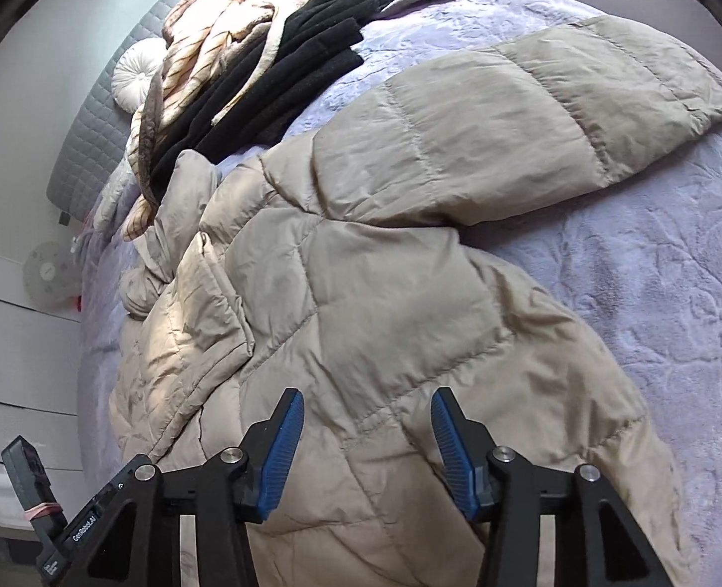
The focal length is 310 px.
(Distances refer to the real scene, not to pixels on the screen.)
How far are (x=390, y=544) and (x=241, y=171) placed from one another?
0.320 metres

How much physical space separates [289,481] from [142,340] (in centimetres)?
29.0

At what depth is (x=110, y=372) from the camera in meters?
0.535

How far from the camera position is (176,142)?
1.189ft

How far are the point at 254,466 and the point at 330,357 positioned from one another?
9.9 centimetres

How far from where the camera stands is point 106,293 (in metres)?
0.743

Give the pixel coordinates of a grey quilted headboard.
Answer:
(105, 112)

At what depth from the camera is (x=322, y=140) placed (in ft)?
0.712

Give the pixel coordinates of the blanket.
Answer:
(648, 303)

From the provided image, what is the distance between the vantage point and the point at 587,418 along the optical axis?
9.0cm

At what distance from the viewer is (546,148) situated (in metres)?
0.132

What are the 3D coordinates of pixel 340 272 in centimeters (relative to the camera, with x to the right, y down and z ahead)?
(-1.2, -1.2, 17.7)

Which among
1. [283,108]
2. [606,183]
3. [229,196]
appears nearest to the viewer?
[606,183]

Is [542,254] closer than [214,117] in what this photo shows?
Yes

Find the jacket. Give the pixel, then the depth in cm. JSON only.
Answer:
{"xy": [354, 297], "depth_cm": 16.7}

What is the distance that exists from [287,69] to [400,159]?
262 mm

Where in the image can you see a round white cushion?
(132, 73)

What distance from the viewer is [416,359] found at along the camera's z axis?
0.143 m

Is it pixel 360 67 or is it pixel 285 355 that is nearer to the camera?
pixel 285 355

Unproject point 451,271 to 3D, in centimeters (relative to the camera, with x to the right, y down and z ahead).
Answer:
(4.5, -1.1, 14.7)

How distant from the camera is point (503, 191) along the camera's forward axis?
142 mm
